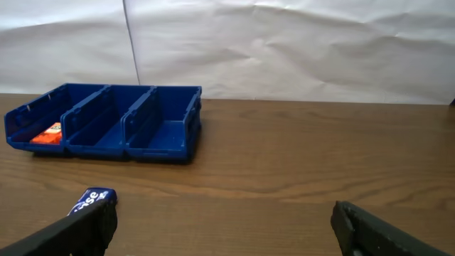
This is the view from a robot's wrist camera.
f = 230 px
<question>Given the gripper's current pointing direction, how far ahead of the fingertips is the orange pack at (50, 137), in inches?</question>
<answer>9.0</answer>
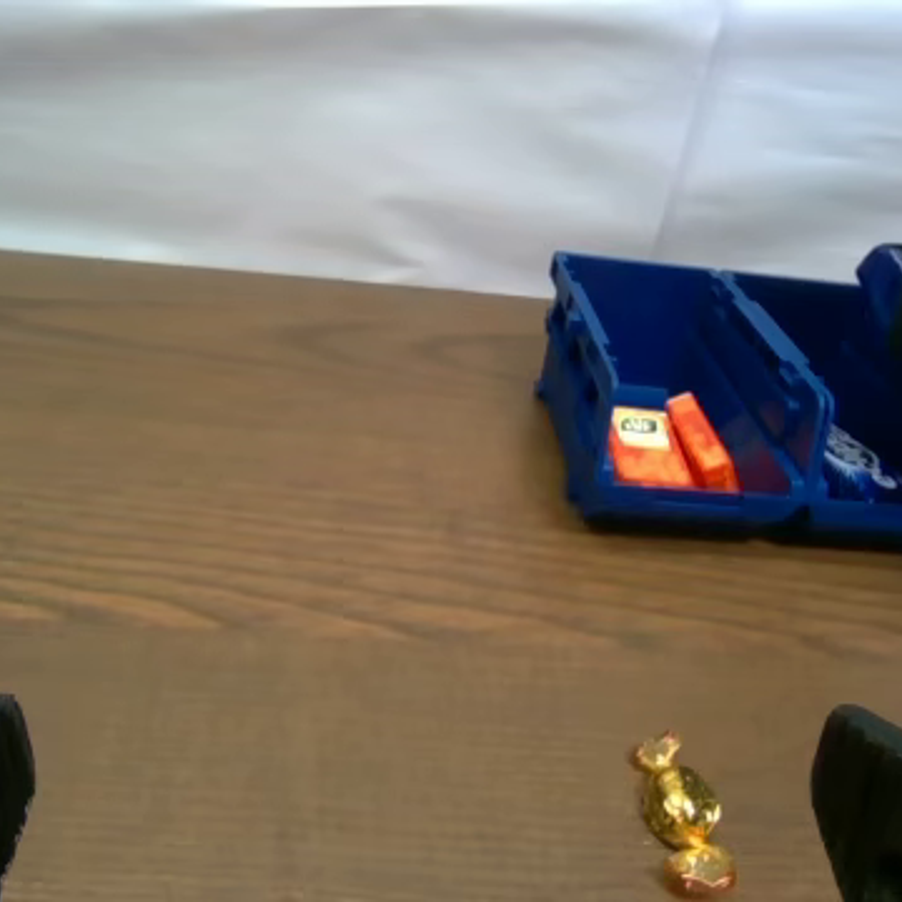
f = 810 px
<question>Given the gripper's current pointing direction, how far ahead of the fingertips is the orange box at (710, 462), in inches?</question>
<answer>11.6</answer>
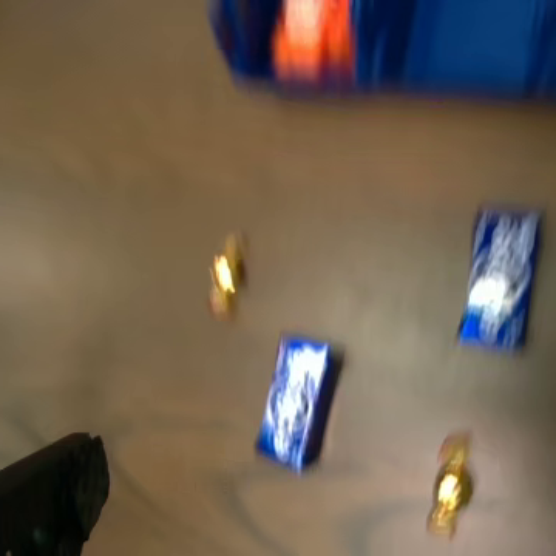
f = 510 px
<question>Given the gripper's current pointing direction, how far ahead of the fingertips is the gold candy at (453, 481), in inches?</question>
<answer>5.4</answer>
